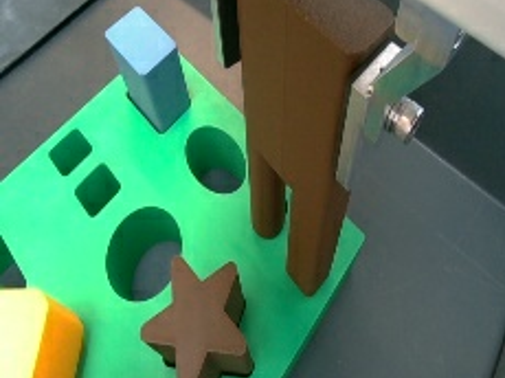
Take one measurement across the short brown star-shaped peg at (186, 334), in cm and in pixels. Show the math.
True size: about 4.5 cm
Opposite edges: (146, 340), (237, 327)
Size in the image = sqrt((237 - 146)^2 + (340 - 327)^2) = 92 px
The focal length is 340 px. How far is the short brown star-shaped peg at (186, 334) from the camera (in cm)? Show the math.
Distance from the camera = focal length * true size / size in the image = 340 * 4.5 / 92 = 16.6 cm
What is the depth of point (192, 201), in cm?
25.4
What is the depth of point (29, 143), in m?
0.333
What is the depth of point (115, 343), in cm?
21.4
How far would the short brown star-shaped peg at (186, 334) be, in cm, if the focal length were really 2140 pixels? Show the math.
Distance from the camera = focal length * true size / size in the image = 2140 * 4.5 / 92 = 104.7 cm
